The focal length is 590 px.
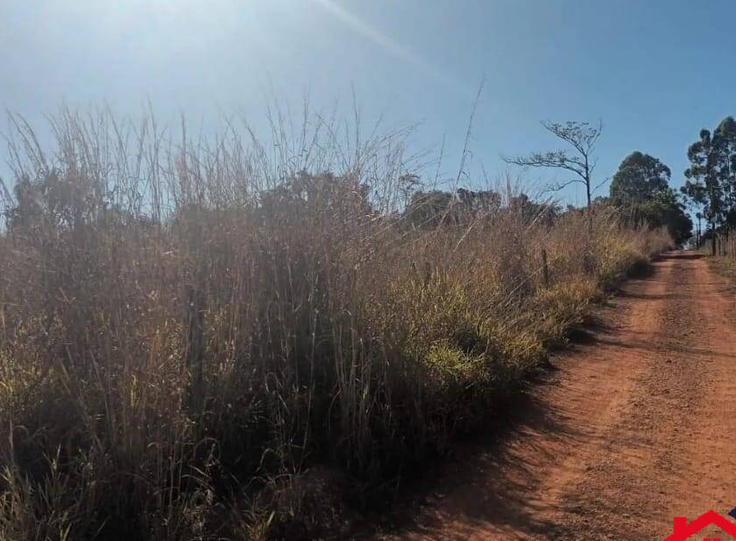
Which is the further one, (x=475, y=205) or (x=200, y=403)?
(x=475, y=205)

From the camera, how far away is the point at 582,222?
14.9 metres

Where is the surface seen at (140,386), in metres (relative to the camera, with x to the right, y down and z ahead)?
(-1.20, 0.61, 3.18)

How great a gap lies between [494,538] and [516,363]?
2.85 m

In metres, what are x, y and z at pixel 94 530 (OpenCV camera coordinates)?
(-1.28, 1.22, 2.85)

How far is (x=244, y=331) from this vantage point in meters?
3.83

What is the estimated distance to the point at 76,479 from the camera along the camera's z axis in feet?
9.73

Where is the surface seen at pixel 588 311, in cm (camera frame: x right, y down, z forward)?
(410, 76, 1077)

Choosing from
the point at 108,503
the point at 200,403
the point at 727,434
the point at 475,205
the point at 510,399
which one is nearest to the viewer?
the point at 108,503

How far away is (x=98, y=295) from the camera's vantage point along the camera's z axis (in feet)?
11.3

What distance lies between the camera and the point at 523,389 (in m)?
5.72

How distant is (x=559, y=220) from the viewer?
45.8ft

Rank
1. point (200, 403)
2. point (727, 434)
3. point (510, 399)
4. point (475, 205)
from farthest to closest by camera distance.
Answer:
point (475, 205)
point (510, 399)
point (727, 434)
point (200, 403)

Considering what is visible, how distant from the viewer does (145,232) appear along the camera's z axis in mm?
3887

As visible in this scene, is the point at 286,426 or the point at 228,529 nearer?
the point at 228,529

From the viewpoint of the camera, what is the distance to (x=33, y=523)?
8.53ft

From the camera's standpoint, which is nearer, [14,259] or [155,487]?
[155,487]

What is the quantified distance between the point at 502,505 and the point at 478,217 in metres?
5.23

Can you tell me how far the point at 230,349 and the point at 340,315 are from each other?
82 cm

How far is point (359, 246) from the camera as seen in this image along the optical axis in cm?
454

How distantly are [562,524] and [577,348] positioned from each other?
512 centimetres

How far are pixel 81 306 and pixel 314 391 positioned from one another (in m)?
1.51

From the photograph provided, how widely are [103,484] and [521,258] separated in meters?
8.02
